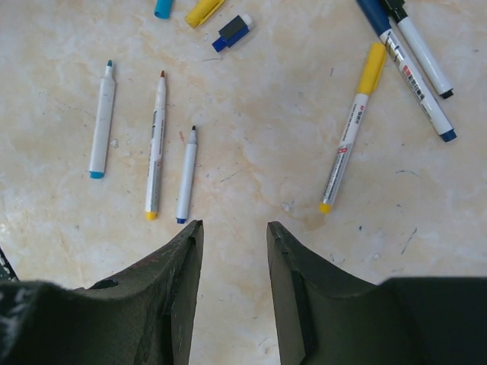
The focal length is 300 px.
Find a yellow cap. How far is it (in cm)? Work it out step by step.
Pixel: (373, 70)
Edge pixels: (365, 93), (381, 43)
Apparent span = √((381 - 365)² + (93 - 43)²) = 52 px
Actual span ≈ 4.1 cm
Depth = focal length × actual span / apparent span = 300 × 4.1 / 52 = 23.7 cm
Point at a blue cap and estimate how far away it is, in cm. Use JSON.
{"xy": [373, 13], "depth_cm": 23.5}
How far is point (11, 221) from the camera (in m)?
0.301
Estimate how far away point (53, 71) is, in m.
0.293
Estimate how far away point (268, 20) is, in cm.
25.8
